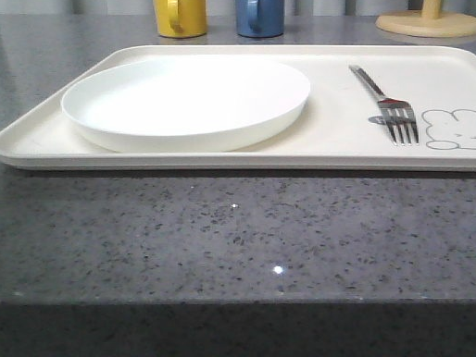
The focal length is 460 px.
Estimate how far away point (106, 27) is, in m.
0.848
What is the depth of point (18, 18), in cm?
77.6
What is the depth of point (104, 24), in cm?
84.4
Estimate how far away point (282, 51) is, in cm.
50.8
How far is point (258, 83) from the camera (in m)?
0.422
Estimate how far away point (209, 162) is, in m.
0.267
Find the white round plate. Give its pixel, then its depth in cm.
(105, 105), 37.0 cm
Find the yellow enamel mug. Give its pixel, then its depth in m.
(180, 5), 0.589 m
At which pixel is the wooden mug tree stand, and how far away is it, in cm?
(431, 22), 66.5 cm
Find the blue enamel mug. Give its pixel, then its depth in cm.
(259, 6), 59.4 cm
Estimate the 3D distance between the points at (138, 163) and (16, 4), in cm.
67.0
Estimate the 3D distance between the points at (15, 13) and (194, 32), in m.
0.383
